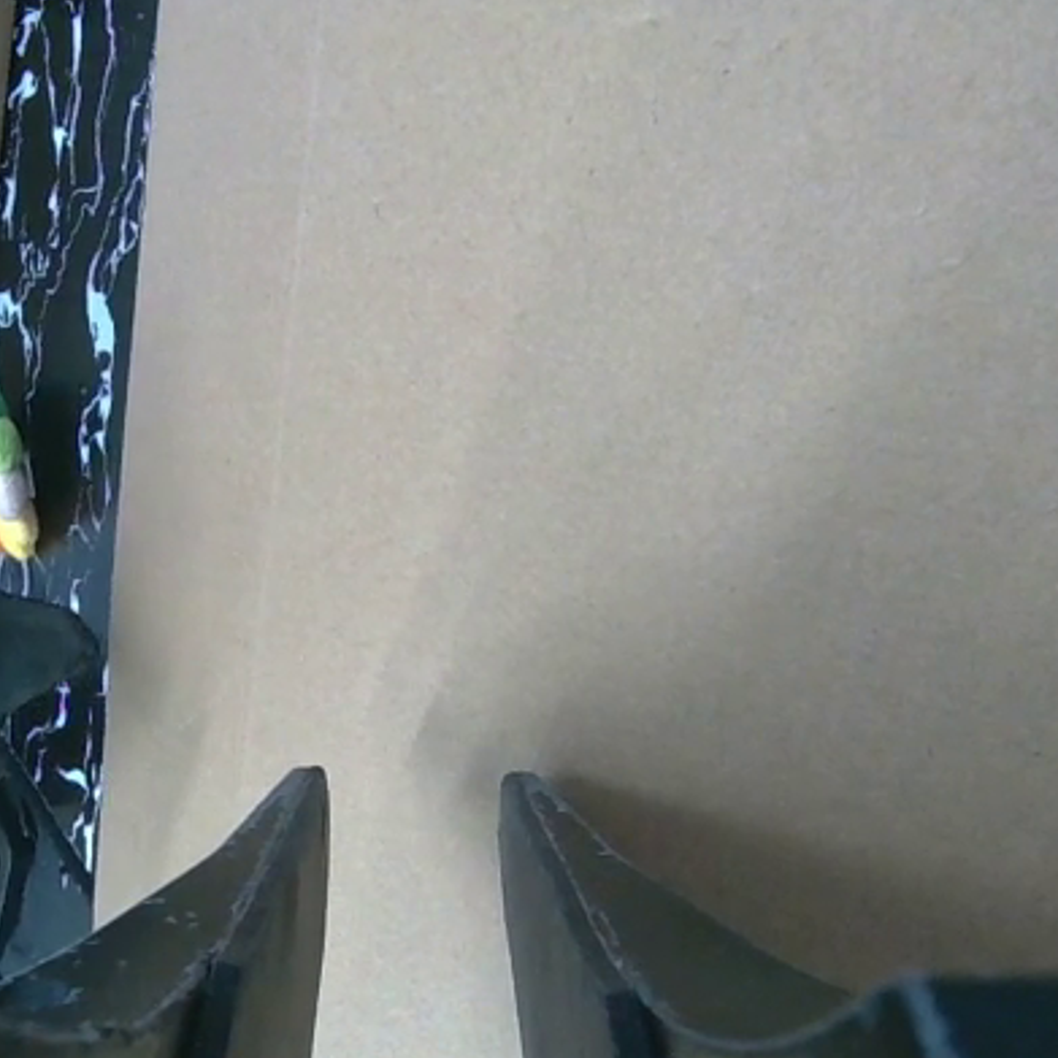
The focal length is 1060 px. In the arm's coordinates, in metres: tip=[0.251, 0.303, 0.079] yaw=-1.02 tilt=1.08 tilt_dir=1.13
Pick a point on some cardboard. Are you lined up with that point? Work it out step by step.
Cardboard: pixel (721, 409)
Spot straight below the gripper: (452, 781)
Offset right in the picture ≈ 0.043 m
Offset up in the picture ≈ 0.047 m
Picture right, in the arm's axes = (cos(yaw), sin(yaw)) = (cos(-1.02), sin(-1.02)) = (0.523, -0.852)
Picture up, in the arm's axes = (-sin(yaw), cos(yaw)) = (0.852, 0.523)
Move = offset right × picture right + offset up × picture up = 0.043 × (0.523, -0.852) + 0.047 × (0.852, 0.523) = (0.063, -0.012) m
Goal = tip + move = (0.251, 0.303) + (0.063, -0.012) = (0.314, 0.291) m
Length of the move = √(0.063² + (-0.012)²) = 0.064 m
Lined up (within 0.02 m)? 0.064 ≥ 0.02, so no
